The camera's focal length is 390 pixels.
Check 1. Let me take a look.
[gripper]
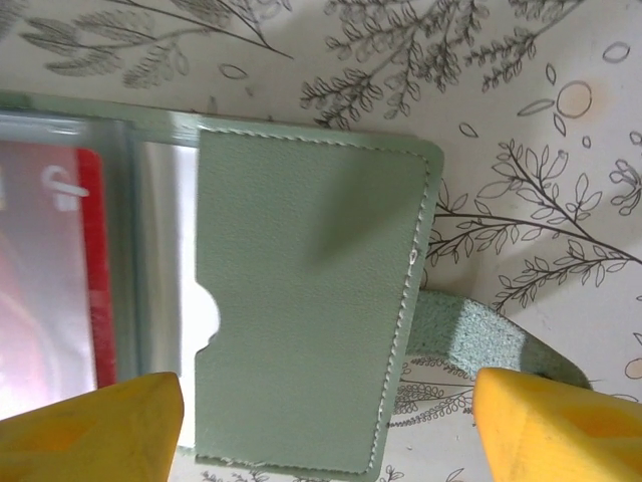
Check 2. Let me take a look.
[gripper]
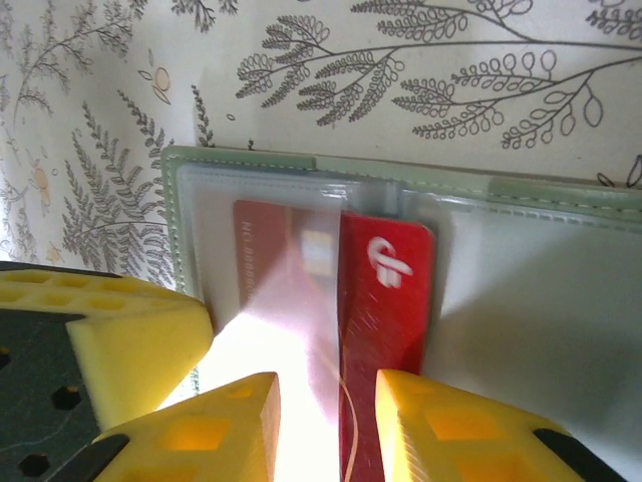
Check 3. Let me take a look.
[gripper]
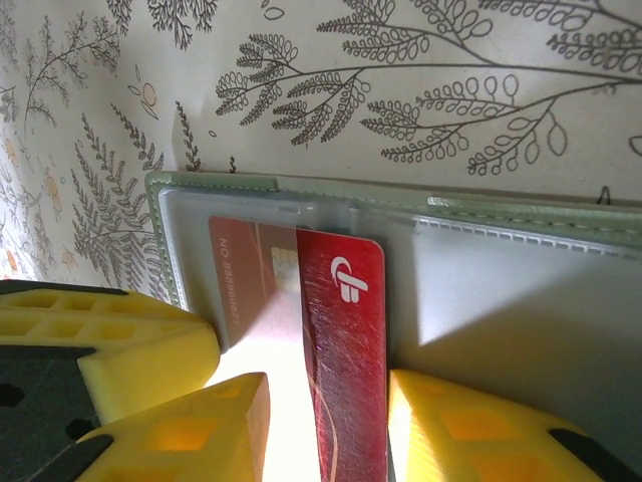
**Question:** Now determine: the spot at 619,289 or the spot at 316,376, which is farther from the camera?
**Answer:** The spot at 316,376.

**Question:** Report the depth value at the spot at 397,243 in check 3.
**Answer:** 84 mm.

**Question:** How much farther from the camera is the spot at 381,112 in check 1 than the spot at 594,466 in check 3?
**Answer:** 46 mm.

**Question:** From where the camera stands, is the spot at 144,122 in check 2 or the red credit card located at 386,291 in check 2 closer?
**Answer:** The red credit card located at 386,291 in check 2.

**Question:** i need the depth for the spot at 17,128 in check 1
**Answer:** 87 mm.

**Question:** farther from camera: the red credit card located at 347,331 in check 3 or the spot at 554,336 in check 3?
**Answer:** The red credit card located at 347,331 in check 3.

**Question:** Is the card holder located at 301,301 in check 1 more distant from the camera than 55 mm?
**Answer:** Yes.

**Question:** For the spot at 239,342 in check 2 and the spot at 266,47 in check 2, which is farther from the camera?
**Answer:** The spot at 239,342 in check 2.

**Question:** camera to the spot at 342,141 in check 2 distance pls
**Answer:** 96 mm.

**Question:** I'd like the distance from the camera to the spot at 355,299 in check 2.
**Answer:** 96 mm.

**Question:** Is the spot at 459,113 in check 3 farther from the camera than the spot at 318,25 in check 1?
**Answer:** No.

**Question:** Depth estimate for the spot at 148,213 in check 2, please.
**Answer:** 154 mm.

